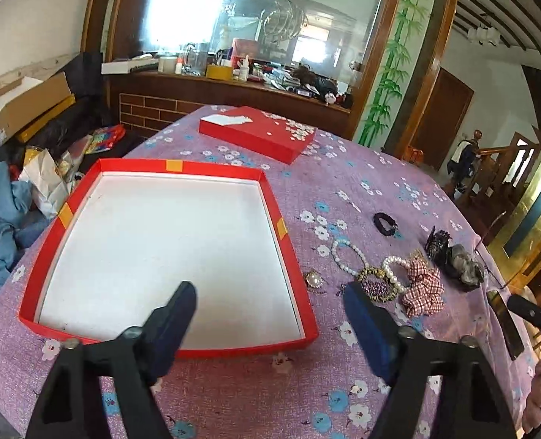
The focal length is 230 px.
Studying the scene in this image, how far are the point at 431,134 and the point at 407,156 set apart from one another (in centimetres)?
79.7

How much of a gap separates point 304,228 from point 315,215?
43mm

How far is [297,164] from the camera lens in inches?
19.24

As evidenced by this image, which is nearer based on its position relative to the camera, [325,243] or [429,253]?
[325,243]

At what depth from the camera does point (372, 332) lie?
0.076 metres

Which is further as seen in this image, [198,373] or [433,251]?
[433,251]

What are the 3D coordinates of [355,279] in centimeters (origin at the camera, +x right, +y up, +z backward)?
(10.6, -7.4, -26.9)

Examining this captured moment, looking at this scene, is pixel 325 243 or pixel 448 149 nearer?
pixel 325 243

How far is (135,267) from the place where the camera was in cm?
19.9

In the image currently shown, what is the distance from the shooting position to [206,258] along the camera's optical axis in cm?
23.5

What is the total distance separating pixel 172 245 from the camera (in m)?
0.233

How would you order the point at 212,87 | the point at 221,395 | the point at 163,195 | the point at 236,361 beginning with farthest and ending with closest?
the point at 212,87 → the point at 163,195 → the point at 236,361 → the point at 221,395

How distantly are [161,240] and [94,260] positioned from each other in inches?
3.15

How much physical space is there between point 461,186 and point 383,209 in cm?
301.9

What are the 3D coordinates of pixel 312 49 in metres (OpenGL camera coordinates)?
(0.180, 0.732, -0.800)

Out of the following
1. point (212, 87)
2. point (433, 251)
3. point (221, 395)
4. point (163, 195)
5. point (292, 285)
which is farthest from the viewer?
point (212, 87)

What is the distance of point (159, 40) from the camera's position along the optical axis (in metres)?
0.846

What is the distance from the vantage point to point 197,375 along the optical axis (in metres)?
0.148

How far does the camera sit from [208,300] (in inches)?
7.93

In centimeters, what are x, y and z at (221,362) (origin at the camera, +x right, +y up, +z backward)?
(-4.0, -11.7, -16.3)

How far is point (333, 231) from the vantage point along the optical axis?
0.336 m

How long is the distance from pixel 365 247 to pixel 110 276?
1.081ft

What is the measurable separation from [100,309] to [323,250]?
0.872ft
